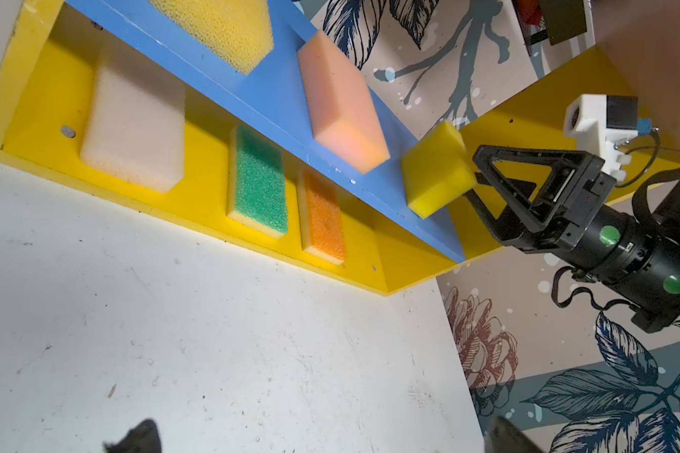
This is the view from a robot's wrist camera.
Prompt: Which direction, left or right, must x grow across the image so that the green sponge at (x=258, y=186) gets a smaller x than the white sponge at (x=133, y=148)?
Response: left

Prompt: Printed on a clear overhead transparency and flipped over, which side of the orange sponge at (x=345, y=125) would the white sponge at (x=133, y=148) show up on, right or left?
Response: right

Prompt: From the camera's view, which side of the gripper, right or left, is opposite the side the green sponge at (x=258, y=186) is on?
Response: right

